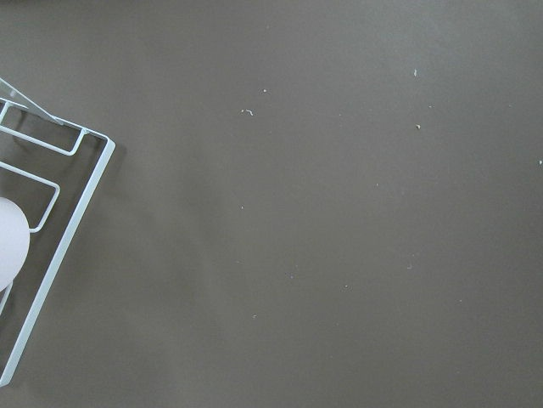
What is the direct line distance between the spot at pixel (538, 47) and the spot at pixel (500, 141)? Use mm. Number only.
110
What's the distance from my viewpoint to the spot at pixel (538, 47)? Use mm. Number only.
389
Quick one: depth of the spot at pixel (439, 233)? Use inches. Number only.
14.0
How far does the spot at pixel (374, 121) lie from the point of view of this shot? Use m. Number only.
0.375
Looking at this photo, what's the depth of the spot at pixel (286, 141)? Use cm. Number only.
37.1
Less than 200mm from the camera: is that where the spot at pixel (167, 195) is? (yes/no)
No
